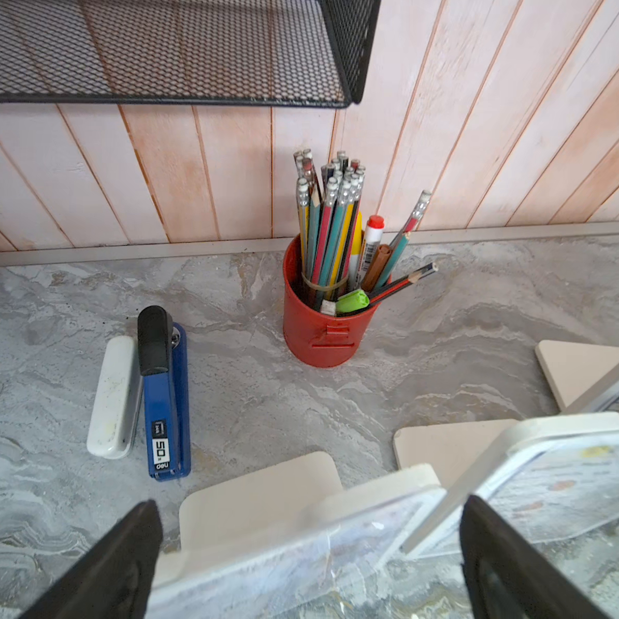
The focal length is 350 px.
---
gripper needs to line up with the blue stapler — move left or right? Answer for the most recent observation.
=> Left.
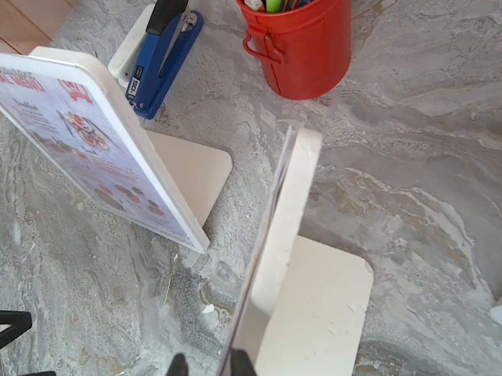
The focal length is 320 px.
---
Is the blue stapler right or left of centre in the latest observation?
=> Left.
